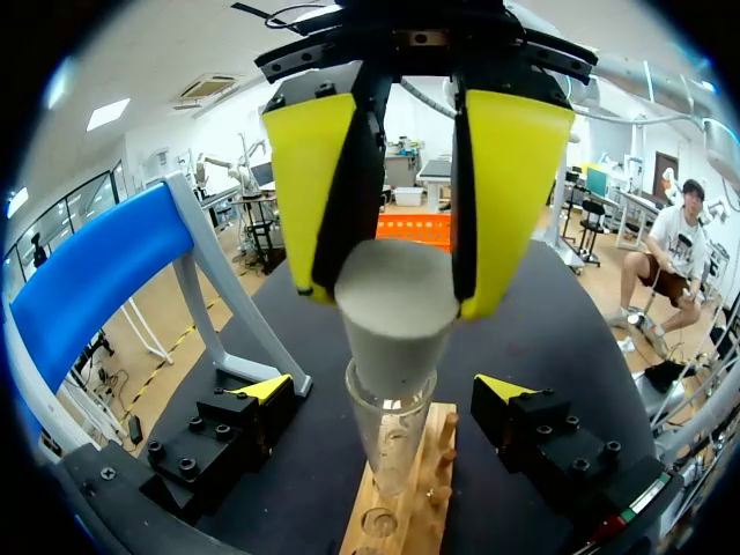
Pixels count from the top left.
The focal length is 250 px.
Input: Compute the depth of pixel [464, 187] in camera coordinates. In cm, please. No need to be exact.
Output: That's 6 centimetres.
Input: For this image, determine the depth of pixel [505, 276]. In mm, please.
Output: Its depth is about 64 millimetres.
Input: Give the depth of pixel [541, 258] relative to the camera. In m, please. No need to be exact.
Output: 0.50 metres or so.
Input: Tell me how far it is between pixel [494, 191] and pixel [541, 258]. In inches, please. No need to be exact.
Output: Best guess: 22 inches.
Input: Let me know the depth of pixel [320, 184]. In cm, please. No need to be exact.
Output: 6 centimetres, roughly.
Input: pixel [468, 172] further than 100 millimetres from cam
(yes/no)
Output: no
